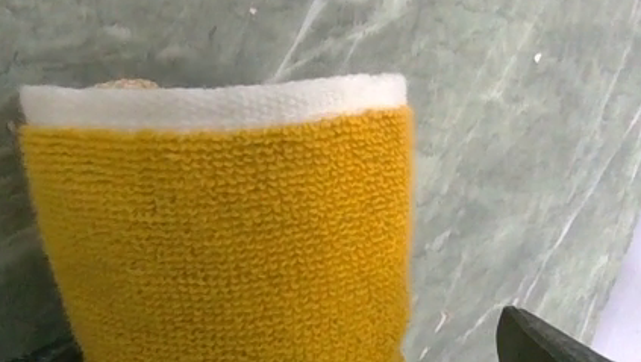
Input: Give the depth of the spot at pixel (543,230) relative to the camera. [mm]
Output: ~331 millimeters.
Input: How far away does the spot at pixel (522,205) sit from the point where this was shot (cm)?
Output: ~30.0 centimeters.
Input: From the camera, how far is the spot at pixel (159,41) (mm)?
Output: ~135 millimeters.
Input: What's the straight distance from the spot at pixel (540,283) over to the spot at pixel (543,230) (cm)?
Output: ~4.0 centimeters.
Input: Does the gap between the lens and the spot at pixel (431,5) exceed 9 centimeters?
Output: Yep.
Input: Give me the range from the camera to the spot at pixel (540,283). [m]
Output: ~0.355 meters.
